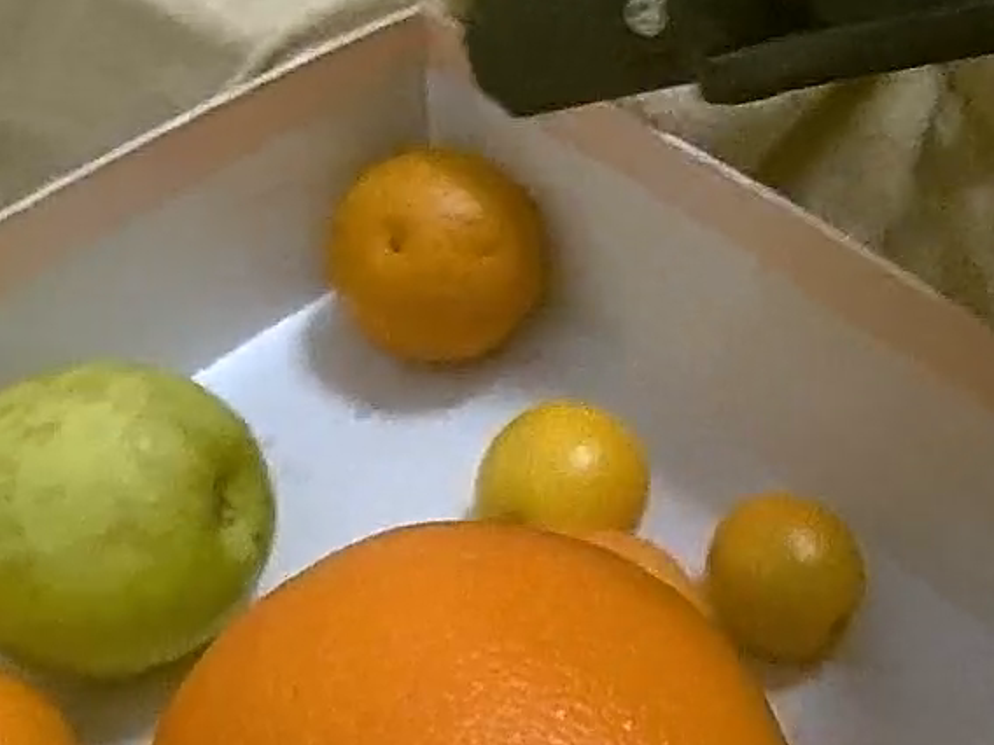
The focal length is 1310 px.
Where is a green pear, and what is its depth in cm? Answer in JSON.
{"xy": [88, 515], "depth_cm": 21.0}
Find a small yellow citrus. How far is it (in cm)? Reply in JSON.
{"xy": [562, 466], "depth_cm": 24.4}
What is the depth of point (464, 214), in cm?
27.0
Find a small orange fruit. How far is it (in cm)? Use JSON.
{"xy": [786, 577], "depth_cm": 23.2}
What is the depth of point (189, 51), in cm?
43.6
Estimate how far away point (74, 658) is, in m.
0.217
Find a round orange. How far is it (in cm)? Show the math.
Location: (436, 256)
Edge pixels: (356, 179), (520, 333)
Size in pixels = sqrt((520 - 356)^2 + (333 - 179)^2) = 225 px
Physical size ≈ 4.9 cm
Distance from the camera = focal length * physical size / size in pixels = 1310 * 4.9 / 225 = 28.5 cm
